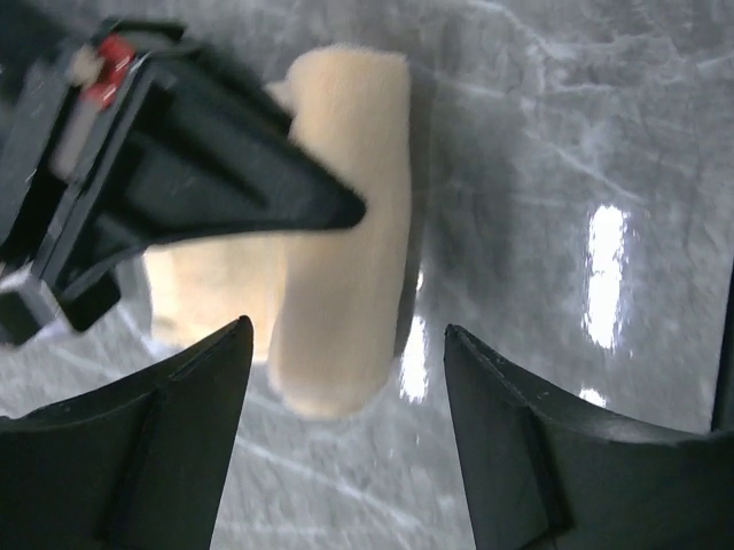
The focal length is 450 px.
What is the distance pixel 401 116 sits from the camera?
0.171m

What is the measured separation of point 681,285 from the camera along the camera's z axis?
0.548ft

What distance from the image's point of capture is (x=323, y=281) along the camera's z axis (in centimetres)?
16.5

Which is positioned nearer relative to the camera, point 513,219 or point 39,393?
point 513,219

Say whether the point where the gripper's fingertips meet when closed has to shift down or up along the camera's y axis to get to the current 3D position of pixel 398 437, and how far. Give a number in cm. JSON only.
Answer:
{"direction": "down", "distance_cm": 5.9}

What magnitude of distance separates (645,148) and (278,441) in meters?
0.212

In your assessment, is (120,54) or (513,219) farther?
(513,219)

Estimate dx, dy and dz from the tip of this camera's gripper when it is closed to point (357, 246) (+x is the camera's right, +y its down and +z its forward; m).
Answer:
(0.003, -0.029, 0.016)

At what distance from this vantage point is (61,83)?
0.123 metres

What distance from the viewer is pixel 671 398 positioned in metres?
0.177

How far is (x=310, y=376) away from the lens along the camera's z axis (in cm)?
17.0

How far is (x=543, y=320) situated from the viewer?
0.604 ft

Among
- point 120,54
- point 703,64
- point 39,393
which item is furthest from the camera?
point 39,393

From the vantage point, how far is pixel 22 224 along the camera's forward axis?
0.481 feet

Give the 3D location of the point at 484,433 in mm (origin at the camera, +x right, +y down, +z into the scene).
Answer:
(26, 34, 99)

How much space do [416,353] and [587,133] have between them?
0.369 feet

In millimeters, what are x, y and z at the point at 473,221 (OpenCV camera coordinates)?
(44, -23, 184)

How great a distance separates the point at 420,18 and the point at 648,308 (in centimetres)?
14.3

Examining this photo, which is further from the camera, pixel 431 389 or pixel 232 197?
pixel 431 389

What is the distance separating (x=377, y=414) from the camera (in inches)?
8.49

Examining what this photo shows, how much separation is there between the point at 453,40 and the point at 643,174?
8.7 centimetres

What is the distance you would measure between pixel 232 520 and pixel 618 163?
26.8 cm

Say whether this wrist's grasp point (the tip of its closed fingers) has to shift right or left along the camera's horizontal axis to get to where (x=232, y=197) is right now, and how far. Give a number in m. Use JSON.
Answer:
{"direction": "left", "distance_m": 0.039}

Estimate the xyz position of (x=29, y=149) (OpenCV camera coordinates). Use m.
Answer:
(-0.100, -0.038, 0.132)

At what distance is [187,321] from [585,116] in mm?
198

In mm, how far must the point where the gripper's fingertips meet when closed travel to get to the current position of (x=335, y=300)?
20

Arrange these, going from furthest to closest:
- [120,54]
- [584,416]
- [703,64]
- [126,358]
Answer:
[126,358] → [703,64] → [120,54] → [584,416]
